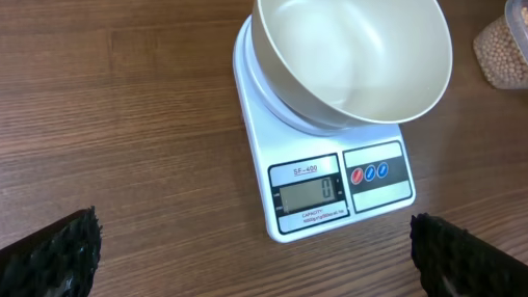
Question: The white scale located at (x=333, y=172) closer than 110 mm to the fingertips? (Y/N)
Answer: N

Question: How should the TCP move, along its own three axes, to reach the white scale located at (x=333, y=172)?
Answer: right by 60 mm / down by 103 mm / forward by 166 mm

